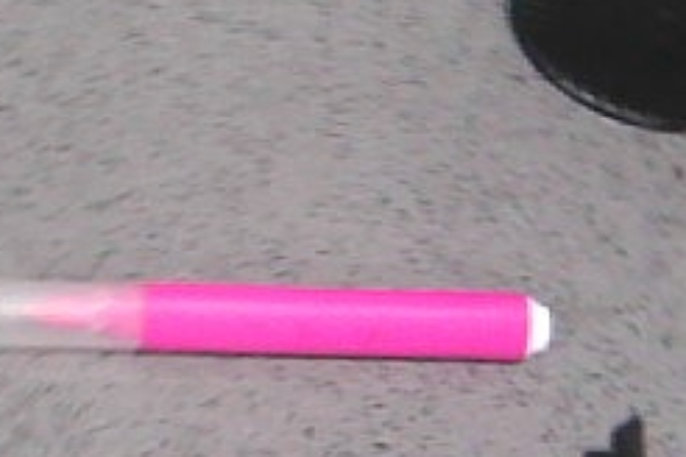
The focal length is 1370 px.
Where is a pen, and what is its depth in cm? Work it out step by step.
Position in the image: (43, 316)
Endpoints: (265, 355), (267, 285)
Size in pixels = sqrt((267 - 265)**2 + (355 - 285)**2) = 70 px
Physical size ~ 1.6 cm
Depth = focal length * physical size / size in pixels = 1370 * 1.6 / 70 = 31.3 cm
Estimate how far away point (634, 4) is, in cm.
37.3
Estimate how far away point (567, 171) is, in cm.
37.7
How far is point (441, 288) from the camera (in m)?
0.34
